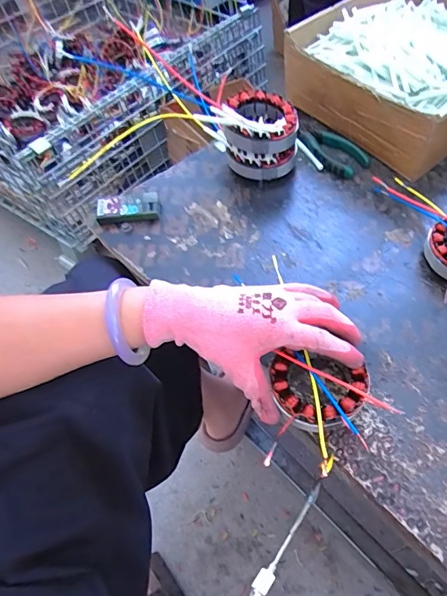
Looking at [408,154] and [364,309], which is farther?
[408,154]

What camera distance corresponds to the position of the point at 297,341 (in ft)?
1.060

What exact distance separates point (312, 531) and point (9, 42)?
1.638 meters

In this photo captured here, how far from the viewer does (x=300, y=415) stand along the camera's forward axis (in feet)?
1.070

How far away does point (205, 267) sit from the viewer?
1.542 ft

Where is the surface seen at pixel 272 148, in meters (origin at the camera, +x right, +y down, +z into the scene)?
(0.066, -0.165, 0.490)

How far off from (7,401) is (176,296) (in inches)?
6.43

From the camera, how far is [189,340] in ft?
1.092

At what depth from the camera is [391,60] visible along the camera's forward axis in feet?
1.593

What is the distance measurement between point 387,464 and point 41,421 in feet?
0.930

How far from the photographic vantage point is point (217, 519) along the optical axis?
2.711 feet

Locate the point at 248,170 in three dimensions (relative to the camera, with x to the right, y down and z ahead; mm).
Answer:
(41, -146, 518)

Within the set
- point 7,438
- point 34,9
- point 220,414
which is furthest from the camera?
point 34,9

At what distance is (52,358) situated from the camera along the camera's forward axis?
1.129ft

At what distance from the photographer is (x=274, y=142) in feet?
1.588

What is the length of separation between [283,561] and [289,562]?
1.0cm

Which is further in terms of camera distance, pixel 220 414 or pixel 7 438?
pixel 220 414

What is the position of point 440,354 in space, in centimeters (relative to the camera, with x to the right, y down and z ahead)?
(22.0, 5.9, 37.0)

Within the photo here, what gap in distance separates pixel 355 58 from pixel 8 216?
121.9 cm

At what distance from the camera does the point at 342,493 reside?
0.766m

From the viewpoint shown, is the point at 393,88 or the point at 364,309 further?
the point at 393,88

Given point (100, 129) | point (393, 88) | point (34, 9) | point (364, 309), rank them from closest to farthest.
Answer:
1. point (364, 309)
2. point (393, 88)
3. point (100, 129)
4. point (34, 9)

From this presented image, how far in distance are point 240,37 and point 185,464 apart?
1118 mm
